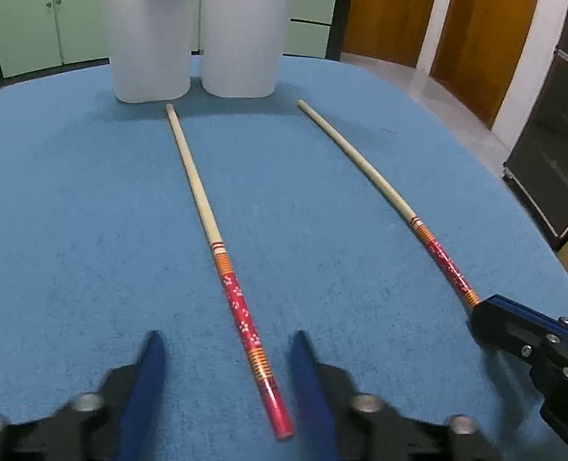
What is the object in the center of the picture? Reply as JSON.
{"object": "thin wooden stick with a red and orange patterned end"}
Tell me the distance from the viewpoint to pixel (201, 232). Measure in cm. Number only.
15.9
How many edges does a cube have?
Twelve edges
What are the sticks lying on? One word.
Table
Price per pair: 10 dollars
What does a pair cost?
A pair costs 10 dollars.
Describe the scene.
Two slim sticks with red and orange decorated ends lie on a blue surface, with two white containers standing at the back. Dark gripper parts show along the bottom and right edges. Behind are pale green cabinets and brown wooden panels.
